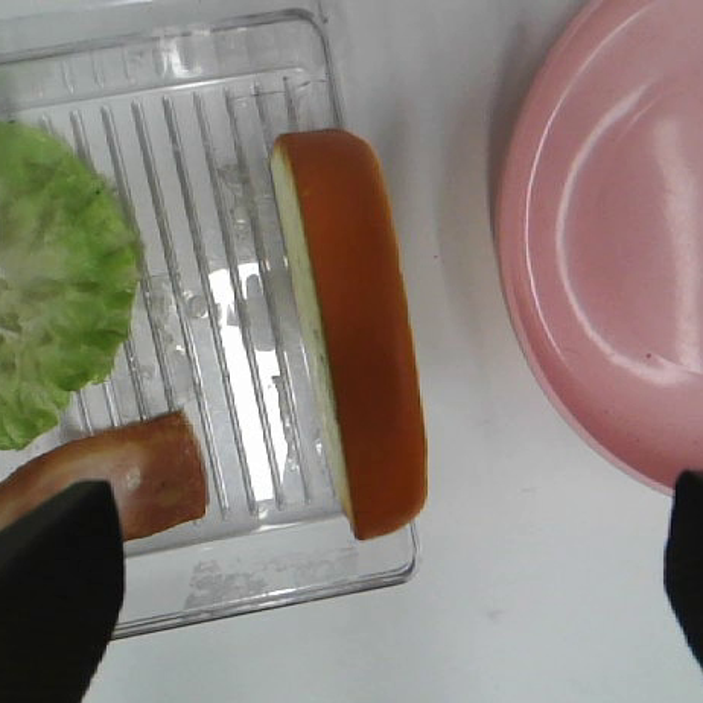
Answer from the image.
Gripper yanks the lettuce sideways, camera view: which way does it go, right or left? Answer: right
To bring the lettuce into the middle of the view after focusing on the bacon, should I tell the operator to pan right or left? Answer: left
A scan reads the image's pixels row by row starting from the bottom. Which does it reach first, the bacon or the lettuce? Answer: the bacon
Gripper's trailing side when heading for the bacon, camera view: right or left? Answer: right
